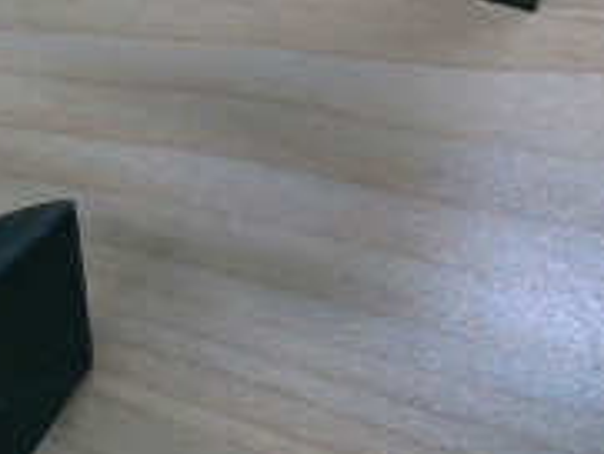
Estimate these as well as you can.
### What's the camera's distance to point 228,268? Tell me briefly.
Depth: 13.5 cm.

### Does point 595,41 sit beyond the 10 cm mark from the camera? Yes or no?
yes

### Straight-line distance, point 181,121 to point 228,268? Tell me briefly.
About 3.4 cm.

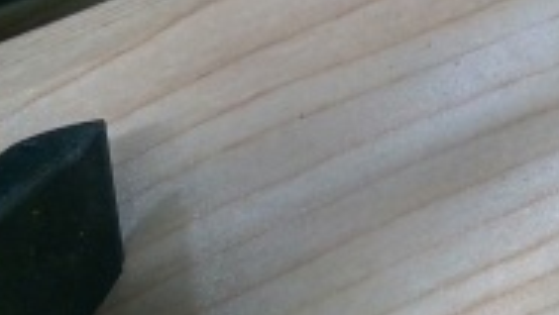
### What's the camera's distance to point 319,114? Tell me briefly.
Depth: 10.4 cm.

### Does point 179,307 sit beyond the 17 cm mark from the camera? Yes or no?
no

### Straight-line distance, point 55,188 to point 480,182? Tell me briefly.
About 6.0 cm.

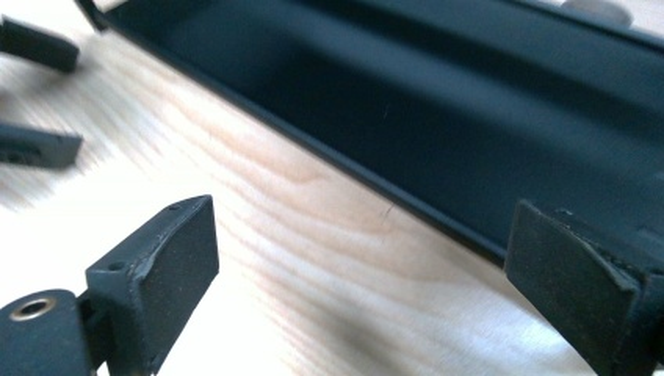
### What's the camera's distance to point 80,54? Tell me briefly.
Depth: 23.4 cm.

### Does point 638,227 sit beyond the 9.4 cm mark from the camera? Yes or no?
yes

### Straight-line distance, point 80,54 to point 422,127? Tell me briefly.
About 23.6 cm.

